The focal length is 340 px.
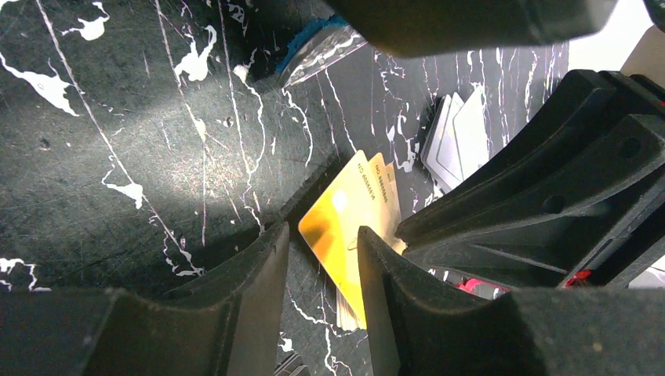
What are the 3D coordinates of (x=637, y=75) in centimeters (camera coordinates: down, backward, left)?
(-5.1, -14.8, -13.7)

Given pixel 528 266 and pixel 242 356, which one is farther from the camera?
pixel 528 266

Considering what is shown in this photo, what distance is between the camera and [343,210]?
0.167 meters

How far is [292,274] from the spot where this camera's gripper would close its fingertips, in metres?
0.028

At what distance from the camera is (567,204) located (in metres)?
0.138

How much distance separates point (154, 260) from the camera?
0.113 meters

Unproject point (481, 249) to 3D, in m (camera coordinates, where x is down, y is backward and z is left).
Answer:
(0.030, -0.174, -0.080)

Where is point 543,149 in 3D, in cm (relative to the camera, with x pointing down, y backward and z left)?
(-2.0, -16.0, -10.3)

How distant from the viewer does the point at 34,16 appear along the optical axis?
0.273 feet

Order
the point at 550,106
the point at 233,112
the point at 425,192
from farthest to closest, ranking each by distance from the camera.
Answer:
the point at 425,192 → the point at 550,106 → the point at 233,112

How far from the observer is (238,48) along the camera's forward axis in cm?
12.5

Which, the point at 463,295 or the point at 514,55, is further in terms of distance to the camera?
the point at 514,55

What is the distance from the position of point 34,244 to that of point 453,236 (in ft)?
0.540

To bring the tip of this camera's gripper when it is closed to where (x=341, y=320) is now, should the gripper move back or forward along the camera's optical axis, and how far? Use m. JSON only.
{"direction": "forward", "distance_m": 0.044}

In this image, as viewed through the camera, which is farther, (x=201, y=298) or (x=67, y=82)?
(x=67, y=82)

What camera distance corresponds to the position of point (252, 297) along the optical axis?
80mm

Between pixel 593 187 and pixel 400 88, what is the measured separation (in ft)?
0.374

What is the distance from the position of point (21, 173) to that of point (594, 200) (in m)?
0.189

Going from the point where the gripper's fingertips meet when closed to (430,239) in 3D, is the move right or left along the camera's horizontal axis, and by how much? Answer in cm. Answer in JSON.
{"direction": "right", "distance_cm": 5.8}

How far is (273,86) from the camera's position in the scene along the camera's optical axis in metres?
0.138

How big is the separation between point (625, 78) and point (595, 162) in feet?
0.158

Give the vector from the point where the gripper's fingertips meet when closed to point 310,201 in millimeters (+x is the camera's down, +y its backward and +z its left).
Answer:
(-13, -14, 5)

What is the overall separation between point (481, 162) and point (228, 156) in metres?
0.247

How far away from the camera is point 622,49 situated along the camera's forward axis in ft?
1.919

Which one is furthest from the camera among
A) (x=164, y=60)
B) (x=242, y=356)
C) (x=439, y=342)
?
(x=164, y=60)

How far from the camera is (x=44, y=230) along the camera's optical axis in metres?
0.090

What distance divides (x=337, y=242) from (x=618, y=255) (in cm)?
13.3
